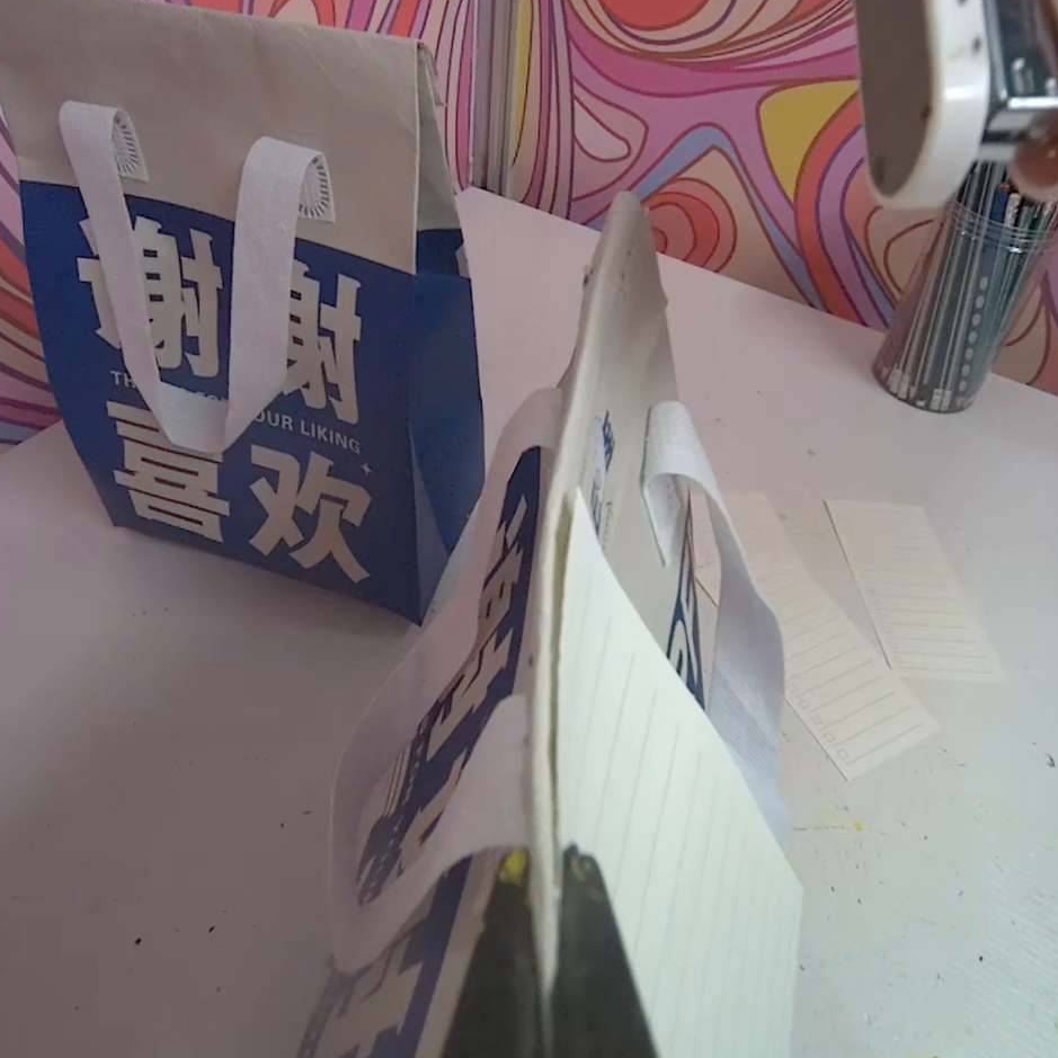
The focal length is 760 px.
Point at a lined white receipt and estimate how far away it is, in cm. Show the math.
Location: (918, 610)
Edges: (864, 501), (954, 679)
Span in pixels = sqrt((954 - 864)^2 + (679 - 501)^2) = 199 px
True span: about 13.0 cm
Depth = focal length * true span / span in pixels = 760 * 13.0 / 199 = 49.6 cm
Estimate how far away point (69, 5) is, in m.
0.29
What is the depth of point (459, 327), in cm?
36.9
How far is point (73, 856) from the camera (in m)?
0.33
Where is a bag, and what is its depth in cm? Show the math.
Location: (250, 286)
Edges: (193, 9), (301, 579)
Span in pixels = sqrt((301 - 193)^2 + (579 - 9)^2) = 580 px
True span: about 24.9 cm
Depth = focal length * true span / span in pixels = 760 * 24.9 / 580 = 32.6 cm
